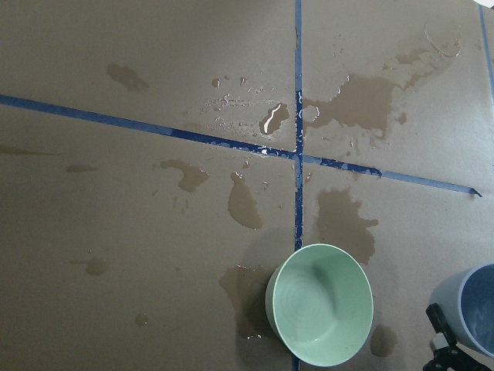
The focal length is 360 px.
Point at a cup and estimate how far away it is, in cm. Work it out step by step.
Pixel: (319, 307)
Endpoints: (283, 342), (361, 268)
Apparent size = √((361 - 283)² + (342 - 268)²) = 108 px
Physical size ≈ 11.5 cm
Depth = focal length · physical size / apparent size = 360 · 11.5 / 108 = 38.3 cm
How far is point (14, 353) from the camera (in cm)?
30.0
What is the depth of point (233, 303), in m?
0.378
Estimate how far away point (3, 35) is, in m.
0.363
